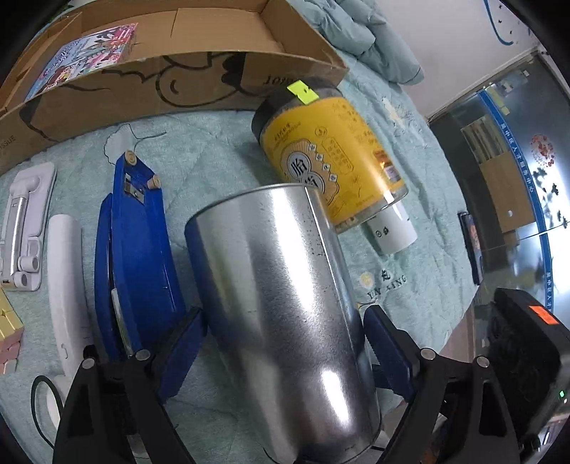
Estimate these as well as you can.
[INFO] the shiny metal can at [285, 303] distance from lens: 92 mm
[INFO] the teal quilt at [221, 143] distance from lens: 177 mm
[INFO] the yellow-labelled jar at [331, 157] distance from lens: 133 mm
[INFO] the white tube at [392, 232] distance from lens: 193 mm
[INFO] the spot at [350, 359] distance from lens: 94 mm
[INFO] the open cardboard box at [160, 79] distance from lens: 113 mm
